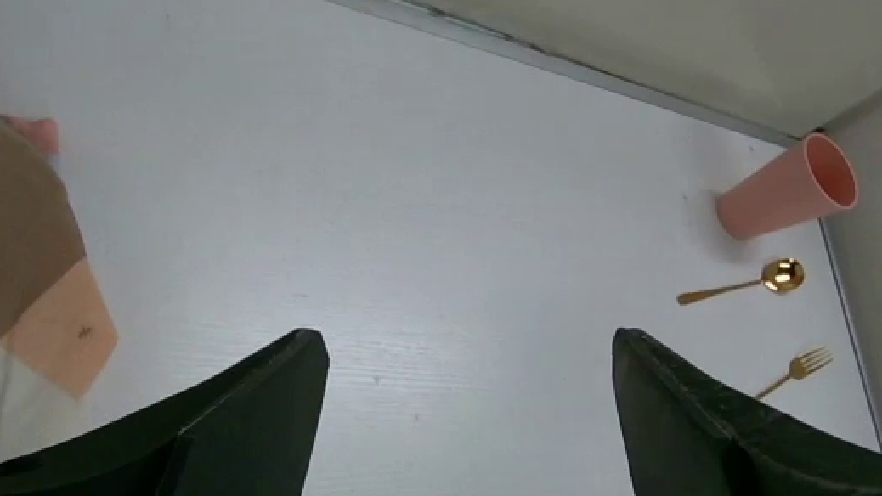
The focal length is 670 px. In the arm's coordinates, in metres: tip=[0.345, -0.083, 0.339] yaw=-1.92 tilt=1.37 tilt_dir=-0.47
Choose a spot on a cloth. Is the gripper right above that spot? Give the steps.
Cloth: pixel (28, 325)
Spot straight below the gripper: (207, 493)
Error right in the picture ≈ -0.108 m
Error up in the picture ≈ 0.069 m
Picture right, in the arm's axes = (cos(yaw), sin(yaw)) = (cos(-1.92), sin(-1.92)) = (-0.342, -0.940)
Picture up, in the arm's axes = (-sin(yaw), cos(yaw)) = (0.940, -0.342)
Move = error right × picture right + error up × picture up = -0.108 × (-0.342, -0.940) + 0.069 × (0.940, -0.342) = (0.102, 0.078) m
New position = tip + move = (0.345, -0.083) + (0.102, 0.078) = (0.447, -0.005) m
Length of the move = √(0.102² + 0.078²) = 0.128 m
Lined up (within 0.02 m)? 0.128 ≥ 0.02, so no
